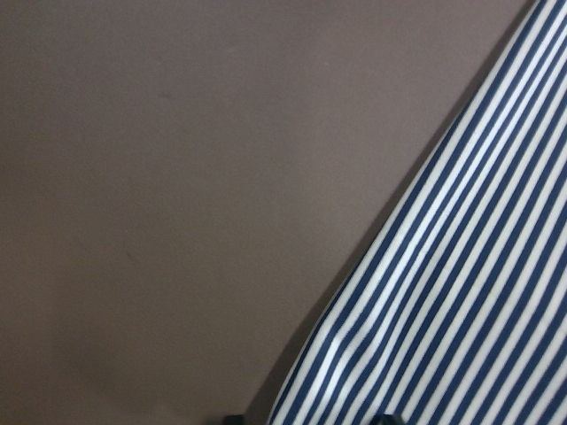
| depth at point (539,88) | 16.4cm |
| measured depth of point (64,235) | 16.4cm |
| point (314,31) distance from viewpoint | 17.3cm |
| direct distance point (539,88)–point (358,126) | 7.3cm |
